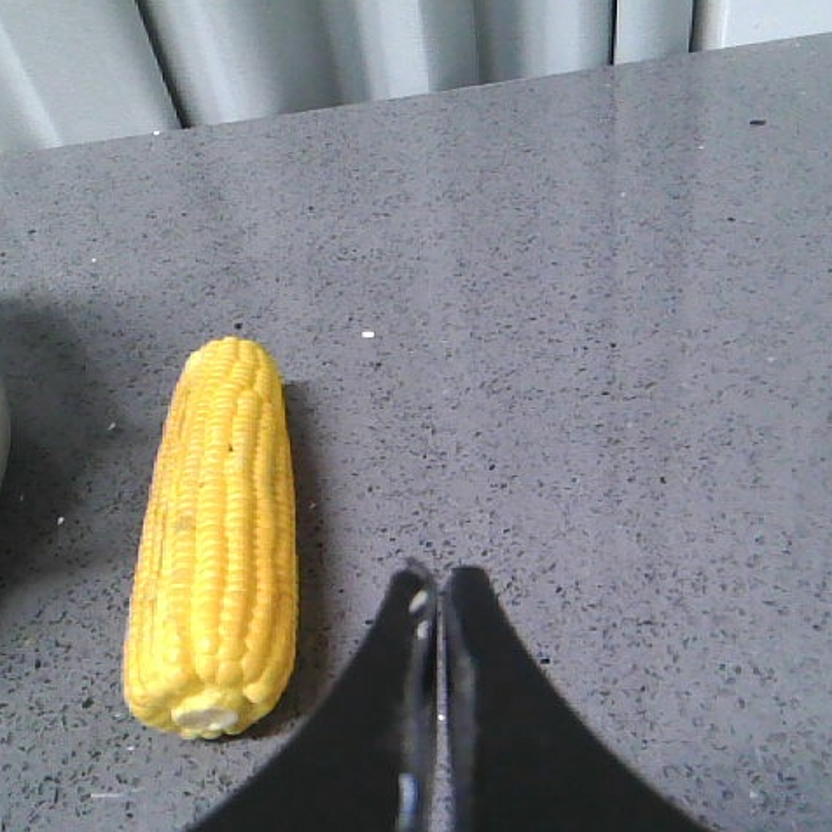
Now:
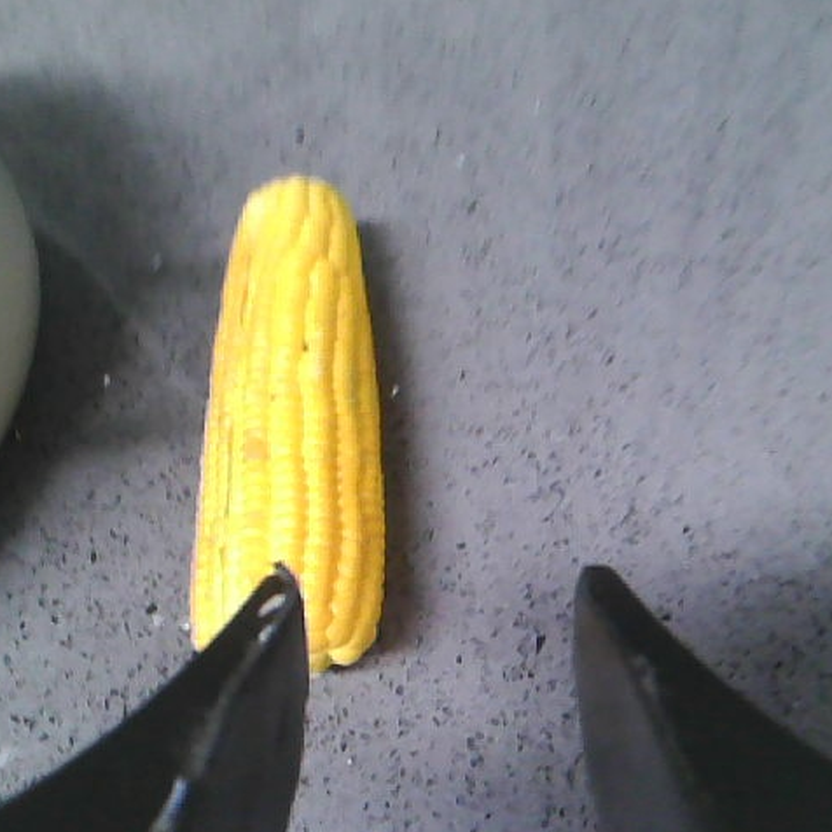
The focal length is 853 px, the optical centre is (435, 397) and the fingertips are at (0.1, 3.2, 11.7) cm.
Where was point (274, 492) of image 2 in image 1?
[199, 553]
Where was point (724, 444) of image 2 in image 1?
[586, 522]
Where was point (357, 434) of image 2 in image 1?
[273, 514]
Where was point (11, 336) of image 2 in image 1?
out of view
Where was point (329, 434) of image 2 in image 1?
[249, 510]
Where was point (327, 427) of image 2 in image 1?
[247, 505]
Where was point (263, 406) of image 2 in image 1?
[193, 492]
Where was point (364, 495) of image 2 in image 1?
[278, 560]
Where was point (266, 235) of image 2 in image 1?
[203, 375]
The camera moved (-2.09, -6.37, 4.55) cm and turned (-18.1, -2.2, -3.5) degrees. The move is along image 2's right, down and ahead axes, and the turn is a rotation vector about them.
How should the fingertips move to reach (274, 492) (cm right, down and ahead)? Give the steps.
Same point in image 1: (199, 553)
Lens distortion: small
Corrected for the turn = (199, 553) rotated by (18.1, 2.2, 3.5) degrees = (234, 268)
Shift in y = 268 − 492 = -224 px
Pixels from centre = 268 − 397 = -129 px
Depth = (focal length × move down − pixels from centre × move ahead) ÷ shift = (853 × (-6.37) − (-129) × 4.55) ÷ (-224) = (-5433.61 − (-586.95)) ÷ (-224) = -4846.66 ÷ (-224) = 21.6 cm
Right of the camera = (x − centre x) × depth ÷ focal length = (274 − 435) × 21.6 ÷ 853 = -4.1 cm
Down from the camera = (y − centre y) × depth ÷ focal length = (492 − 397) × 21.6 ÷ 853 = 2.4 cm
From the fingertips = (right, down, depth) − fingertips = (-4.1, 2.4, 21.6) − (0.1, 3.2, 11.7) = (-4.2, -0.8, 9.9) cm
Is that point where the fingertips would close? no
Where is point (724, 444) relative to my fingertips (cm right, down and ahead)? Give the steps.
Same point in image 1: (586, 522)
Lens distortion: small
Corrected for the turn = (586, 522) rotated by (18.1, 2.2, 3.5) degrees = (621, 260)
Shift in y = 260 − 444 = -184 px
Pixels from centre = 260 − 397 = -137 px
Depth = (focal length × move down − pixels from centre × move ahead) ÷ shift = (853 × (-6.37) − (-137) × 4.55) ÷ (-184) = (-5433.61 − (-623.35)) ÷ (-184) = -4810.26 ÷ (-184) = 26.1 cm
Right of the camera = (x − centre x) × depth ÷ focal length = (724 − 435) × 26.1 ÷ 853 = 8.8 cm
Down from the camera = (y − centre y) × depth ÷ focal length = (444 − 397) × 26.1 ÷ 853 = 1.4 cm
From the fingertips = (right, down, depth) − fingertips = (8.8, 1.4, 26.1) − (0.1, 3.2, 11.7) = (8.7, -1.8, 14.4) cm
Is that point where the fingertips would close? no
